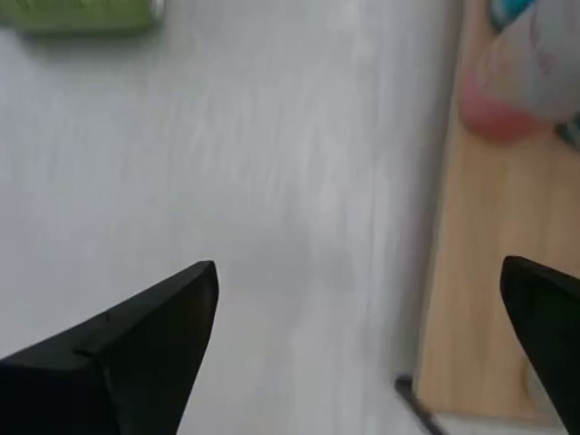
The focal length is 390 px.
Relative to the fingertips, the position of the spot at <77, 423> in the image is lower.
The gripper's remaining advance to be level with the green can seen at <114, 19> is 207 millimetres.
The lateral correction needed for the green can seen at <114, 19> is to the left.
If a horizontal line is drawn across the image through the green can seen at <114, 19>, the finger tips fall below it.
